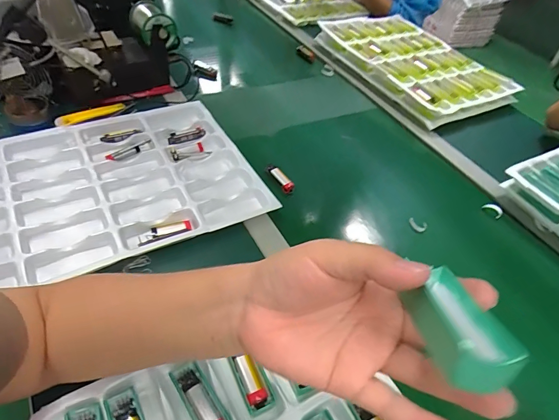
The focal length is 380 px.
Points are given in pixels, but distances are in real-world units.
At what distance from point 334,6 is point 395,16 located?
0.680ft

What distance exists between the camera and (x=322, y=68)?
1002mm

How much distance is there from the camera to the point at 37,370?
32.4 cm

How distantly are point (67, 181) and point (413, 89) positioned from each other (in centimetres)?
73.5

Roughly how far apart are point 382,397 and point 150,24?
2.558ft

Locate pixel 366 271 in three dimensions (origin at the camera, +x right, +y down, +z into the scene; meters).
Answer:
(0.046, 0.033, 0.201)

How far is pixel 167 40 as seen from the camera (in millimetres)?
764

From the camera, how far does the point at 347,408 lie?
368 mm

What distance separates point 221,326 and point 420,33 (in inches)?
46.64

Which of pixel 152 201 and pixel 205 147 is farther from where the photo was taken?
pixel 205 147

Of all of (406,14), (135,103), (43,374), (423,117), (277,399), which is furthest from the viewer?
(406,14)

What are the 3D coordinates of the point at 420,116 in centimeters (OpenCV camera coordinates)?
(30.9, -20.5, 83.9)

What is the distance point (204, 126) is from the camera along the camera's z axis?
0.707m

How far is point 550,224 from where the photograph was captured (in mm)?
642

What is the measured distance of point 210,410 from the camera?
14.05 inches

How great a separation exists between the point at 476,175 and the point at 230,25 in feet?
2.957

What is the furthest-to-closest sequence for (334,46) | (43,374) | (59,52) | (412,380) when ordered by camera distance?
1. (334,46)
2. (59,52)
3. (43,374)
4. (412,380)

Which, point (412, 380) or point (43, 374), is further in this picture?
point (43, 374)

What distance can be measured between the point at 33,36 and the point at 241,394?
62.6 centimetres

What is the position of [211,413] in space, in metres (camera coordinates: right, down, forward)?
(-0.064, 0.189, 0.355)

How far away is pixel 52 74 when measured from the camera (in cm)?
68.2

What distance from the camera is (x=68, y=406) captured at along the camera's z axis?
343 mm

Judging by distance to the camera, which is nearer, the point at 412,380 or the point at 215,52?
the point at 412,380
